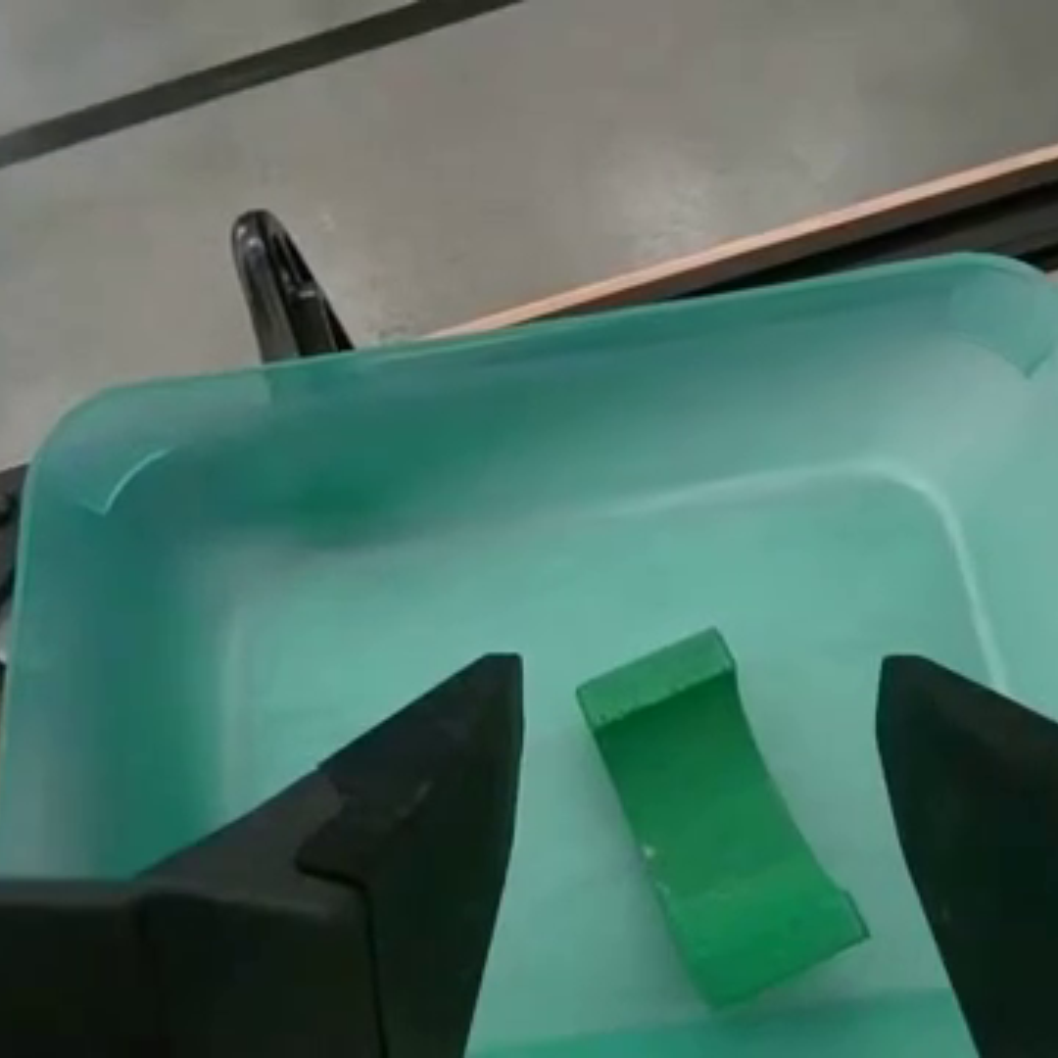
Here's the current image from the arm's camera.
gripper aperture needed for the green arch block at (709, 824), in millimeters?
It measures about 29 millimeters.

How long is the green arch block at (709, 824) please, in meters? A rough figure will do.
About 0.06 meters.

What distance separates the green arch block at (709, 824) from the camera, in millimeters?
Maybe 181 millimeters.

